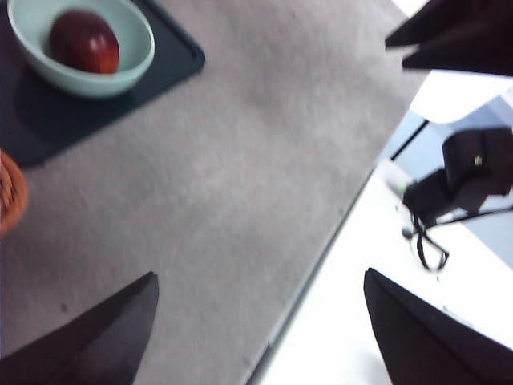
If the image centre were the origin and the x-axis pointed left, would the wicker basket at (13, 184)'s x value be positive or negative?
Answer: Positive.
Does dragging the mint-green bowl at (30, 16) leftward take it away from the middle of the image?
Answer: Yes.
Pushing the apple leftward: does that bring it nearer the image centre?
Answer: No.
